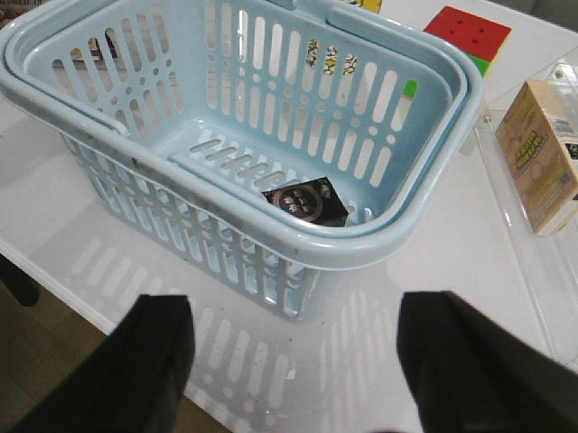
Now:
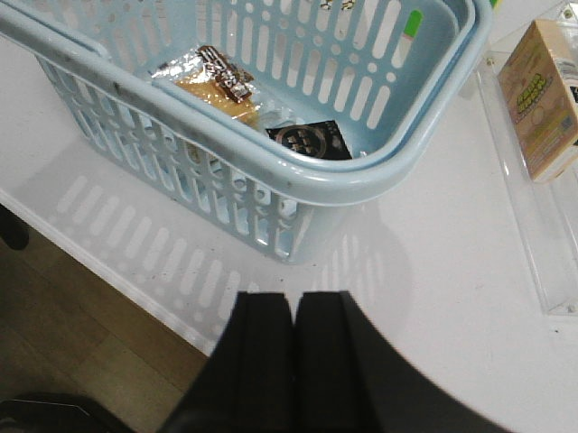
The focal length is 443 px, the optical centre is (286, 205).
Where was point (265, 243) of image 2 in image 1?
[274, 301]
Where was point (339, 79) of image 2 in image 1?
[342, 141]
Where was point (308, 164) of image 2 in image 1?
[313, 231]
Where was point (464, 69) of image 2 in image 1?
[458, 137]
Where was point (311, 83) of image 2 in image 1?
[315, 145]
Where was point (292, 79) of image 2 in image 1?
[297, 142]
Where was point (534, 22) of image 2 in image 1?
[526, 83]
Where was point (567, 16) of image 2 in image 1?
[558, 76]
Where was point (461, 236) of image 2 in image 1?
[468, 291]
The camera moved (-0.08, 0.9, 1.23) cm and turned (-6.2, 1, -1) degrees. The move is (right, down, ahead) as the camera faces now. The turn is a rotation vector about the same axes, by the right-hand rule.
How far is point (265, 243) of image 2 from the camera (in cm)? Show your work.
Same point in image 1: (274, 301)
Lens distortion: small
Without the rotation = (274, 301) rotated by (6.2, -1, 1) degrees = (265, 252)
Disparity in y = 252 − 243 = 9 px, too small to triangulate
Depth ≈ 37.7 cm
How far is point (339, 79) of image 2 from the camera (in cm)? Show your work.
Same point in image 1: (342, 141)
Lens distortion: small
Without the rotation = (342, 141) rotated by (6.2, -1, 1) degrees = (337, 92)
Disparity in y = 92 − 79 = 13 px
Pixels from centre = 92 − 205 = -113 px
Depth = (focal length × move down − pixels from centre × move ahead) / disparity = (443 × 0.9 − (-113) × 1.23) / 13 = (398.7 − (-138.99)) / 13 = 537.69 / 13 = 41.4 cm
